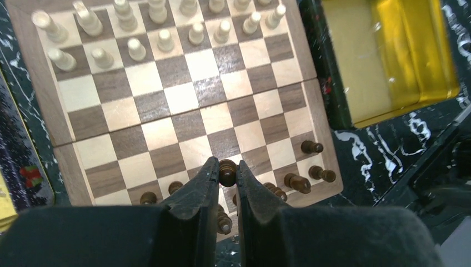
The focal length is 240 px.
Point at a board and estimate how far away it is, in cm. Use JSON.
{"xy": [211, 99], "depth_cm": 25.6}
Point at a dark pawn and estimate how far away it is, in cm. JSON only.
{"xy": [296, 182], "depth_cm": 25.2}
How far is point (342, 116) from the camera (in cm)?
27.0
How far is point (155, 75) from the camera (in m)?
0.24
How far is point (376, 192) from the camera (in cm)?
33.6
